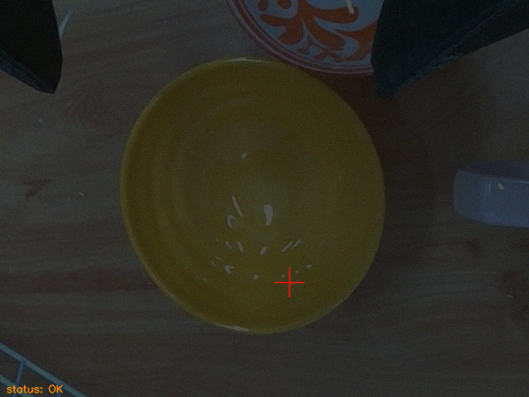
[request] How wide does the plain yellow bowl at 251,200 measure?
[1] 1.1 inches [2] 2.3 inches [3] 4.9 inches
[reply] 3
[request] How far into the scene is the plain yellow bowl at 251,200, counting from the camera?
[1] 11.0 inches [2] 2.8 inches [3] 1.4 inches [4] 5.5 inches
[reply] 1
